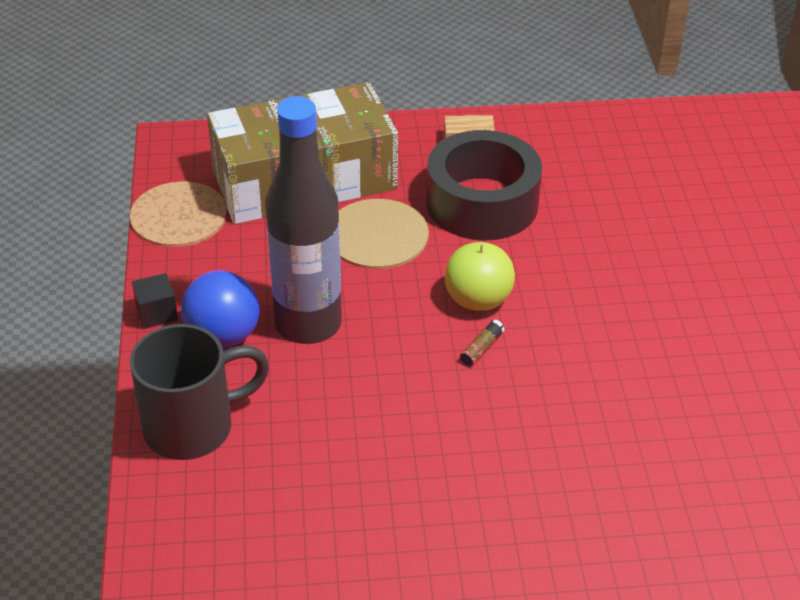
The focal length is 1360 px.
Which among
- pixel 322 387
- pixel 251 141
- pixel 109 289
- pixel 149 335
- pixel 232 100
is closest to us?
pixel 149 335

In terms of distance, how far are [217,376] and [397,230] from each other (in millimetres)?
300

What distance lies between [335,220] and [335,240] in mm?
21

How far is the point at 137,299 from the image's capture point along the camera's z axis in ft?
3.889

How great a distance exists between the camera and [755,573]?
3.356 feet

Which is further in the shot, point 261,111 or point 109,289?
point 109,289

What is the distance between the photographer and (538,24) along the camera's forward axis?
2650 millimetres

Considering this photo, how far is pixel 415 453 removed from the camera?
110.3cm

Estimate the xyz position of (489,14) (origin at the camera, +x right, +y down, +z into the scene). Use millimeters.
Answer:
(176, -560, 2675)

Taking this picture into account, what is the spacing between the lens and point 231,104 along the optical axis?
96.67 inches

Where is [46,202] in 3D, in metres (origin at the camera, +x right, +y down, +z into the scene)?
(-0.585, -0.161, 2.256)

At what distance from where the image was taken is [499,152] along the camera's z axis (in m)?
1.327

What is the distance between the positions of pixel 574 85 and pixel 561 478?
5.019 ft

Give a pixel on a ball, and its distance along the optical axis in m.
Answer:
(221, 306), 1.140 m

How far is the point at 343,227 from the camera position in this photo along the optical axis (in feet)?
4.248

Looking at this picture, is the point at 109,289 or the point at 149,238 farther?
the point at 109,289

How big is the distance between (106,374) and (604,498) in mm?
1083

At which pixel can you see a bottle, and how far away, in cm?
(303, 232), 110.0 cm

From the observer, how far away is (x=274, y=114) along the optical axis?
4.299 ft
